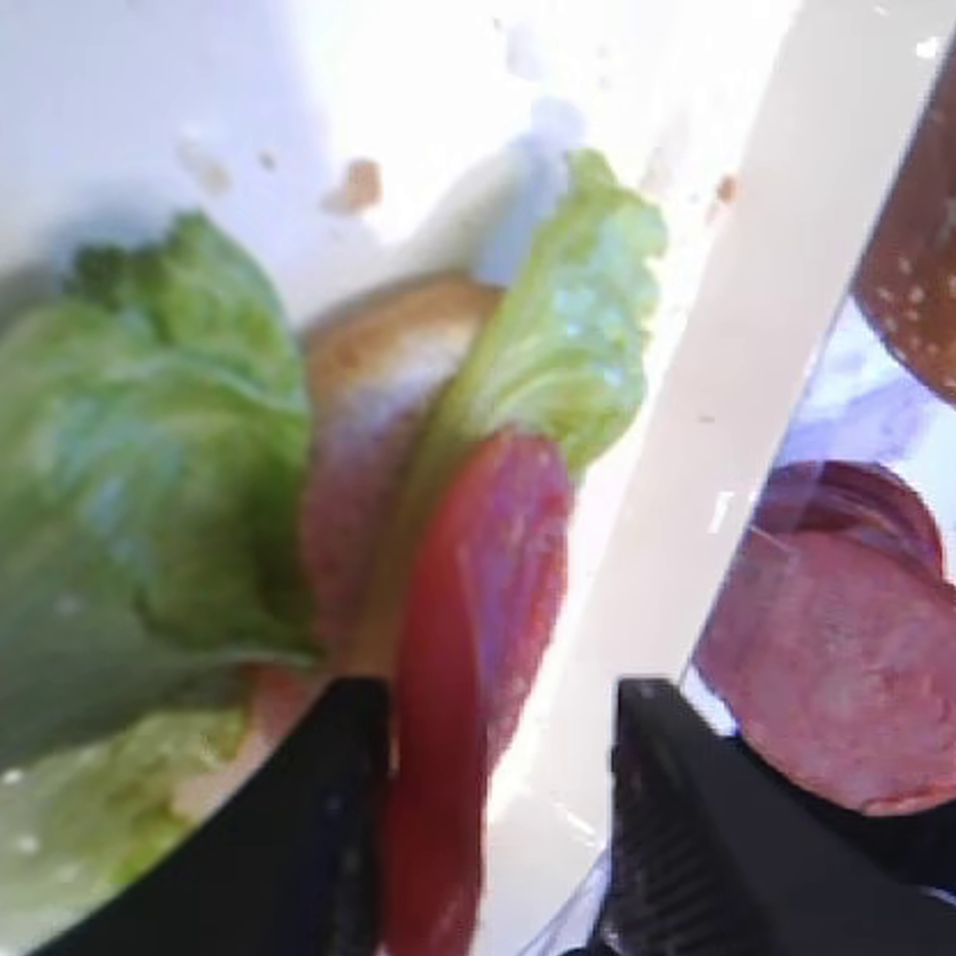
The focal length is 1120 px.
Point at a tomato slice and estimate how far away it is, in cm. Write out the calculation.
Pixel: (467, 692)
Edges: (388, 953), (526, 435)
Apparent size = sqrt((526 - 388)^2 + (953 - 435)^2) = 536 px
Physical size: about 5.7 cm
Depth = focal length * physical size / apparent size = 1120 * 5.7 / 536 = 11.9 cm
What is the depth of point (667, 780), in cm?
9.3
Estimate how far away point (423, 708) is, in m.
0.112
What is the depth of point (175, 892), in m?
0.076
